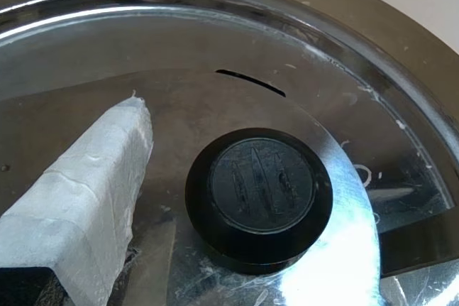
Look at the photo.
Q1. If the black knob is pushed straight away from the ladle handle, which way does the black knob slide in the image, left or right?
A1. left

Q2. Suppose someone exchanges the positions of the ladle handle and the black knob; where would the ladle handle sit relative to the black knob in the photo, left or right?
A2. left

